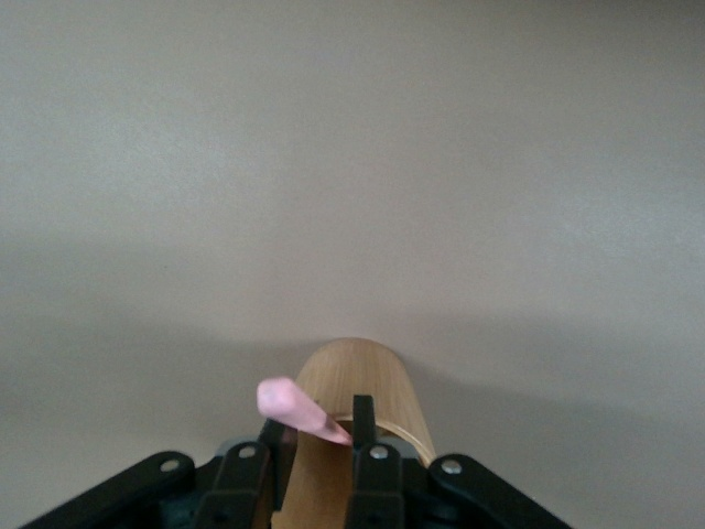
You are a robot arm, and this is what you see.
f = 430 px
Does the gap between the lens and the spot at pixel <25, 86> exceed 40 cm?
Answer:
no
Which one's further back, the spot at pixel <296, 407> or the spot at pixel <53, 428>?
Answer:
the spot at pixel <53, 428>
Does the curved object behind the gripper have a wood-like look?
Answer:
Yes, it is tan with a wood-like grain.
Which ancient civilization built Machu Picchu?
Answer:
The Inca civilization built Machu Picchu.
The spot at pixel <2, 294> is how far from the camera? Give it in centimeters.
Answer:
roughly 29.9 cm
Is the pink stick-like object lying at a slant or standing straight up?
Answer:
It is lying at a slant.
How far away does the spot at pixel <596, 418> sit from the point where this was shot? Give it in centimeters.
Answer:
roughly 29.6 cm
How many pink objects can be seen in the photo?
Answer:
There is one pink object.
